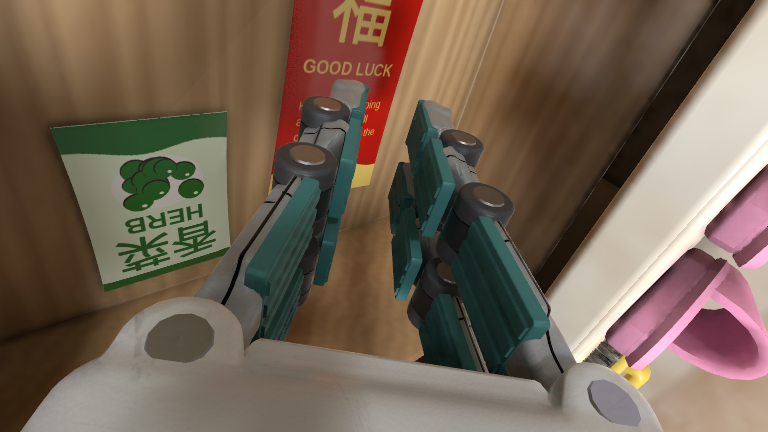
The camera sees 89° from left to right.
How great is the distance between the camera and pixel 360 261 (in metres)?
0.300

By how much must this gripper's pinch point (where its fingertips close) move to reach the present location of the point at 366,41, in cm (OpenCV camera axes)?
(-0.8, -8.1, 7.4)

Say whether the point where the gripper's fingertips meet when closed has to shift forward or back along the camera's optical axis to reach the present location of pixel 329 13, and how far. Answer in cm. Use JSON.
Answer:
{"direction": "forward", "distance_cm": 5.0}

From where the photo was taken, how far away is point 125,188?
0.608 feet

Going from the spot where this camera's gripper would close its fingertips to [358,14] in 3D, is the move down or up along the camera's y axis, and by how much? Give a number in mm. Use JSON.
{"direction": "up", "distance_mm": 89}

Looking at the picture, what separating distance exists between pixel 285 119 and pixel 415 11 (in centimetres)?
10.0

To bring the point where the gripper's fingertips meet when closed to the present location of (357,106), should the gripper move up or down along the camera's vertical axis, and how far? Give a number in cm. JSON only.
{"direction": "up", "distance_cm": 1.8}

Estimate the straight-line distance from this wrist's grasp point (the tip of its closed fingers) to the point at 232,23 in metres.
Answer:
0.100

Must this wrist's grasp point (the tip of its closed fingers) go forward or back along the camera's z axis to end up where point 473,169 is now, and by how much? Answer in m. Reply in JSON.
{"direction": "back", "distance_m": 0.023}

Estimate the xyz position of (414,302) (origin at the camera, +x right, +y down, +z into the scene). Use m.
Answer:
(0.009, 0.027, 0.121)

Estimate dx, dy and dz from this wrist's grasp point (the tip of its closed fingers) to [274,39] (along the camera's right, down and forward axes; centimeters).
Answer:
(-5.2, -6.9, 4.5)

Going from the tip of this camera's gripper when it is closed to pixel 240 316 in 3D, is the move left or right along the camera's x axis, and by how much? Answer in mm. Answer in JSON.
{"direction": "left", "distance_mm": 20}

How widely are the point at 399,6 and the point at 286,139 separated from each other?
99 millimetres

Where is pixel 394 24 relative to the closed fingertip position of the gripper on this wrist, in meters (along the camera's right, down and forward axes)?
(0.008, -0.093, 0.079)

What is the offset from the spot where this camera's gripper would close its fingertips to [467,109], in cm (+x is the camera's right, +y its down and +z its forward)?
(7.1, -7.0, 17.6)

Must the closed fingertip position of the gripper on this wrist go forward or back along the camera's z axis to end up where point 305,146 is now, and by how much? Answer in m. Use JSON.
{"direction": "back", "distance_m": 0.052}

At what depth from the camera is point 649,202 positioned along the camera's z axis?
153mm

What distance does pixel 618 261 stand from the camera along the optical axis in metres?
0.167

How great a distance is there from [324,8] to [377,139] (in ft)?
0.329

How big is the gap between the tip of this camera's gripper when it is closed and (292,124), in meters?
0.099
